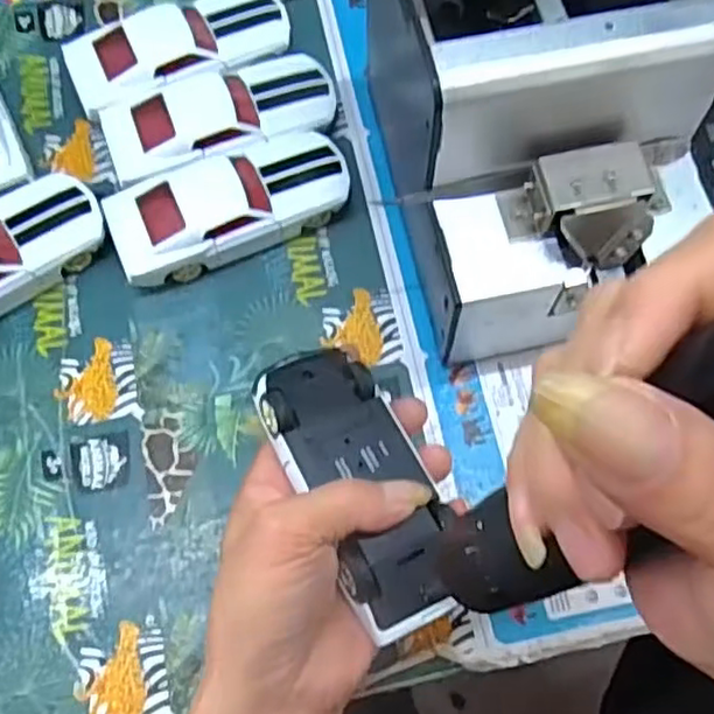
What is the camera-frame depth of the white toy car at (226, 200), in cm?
40.6
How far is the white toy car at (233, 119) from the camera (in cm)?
42.5
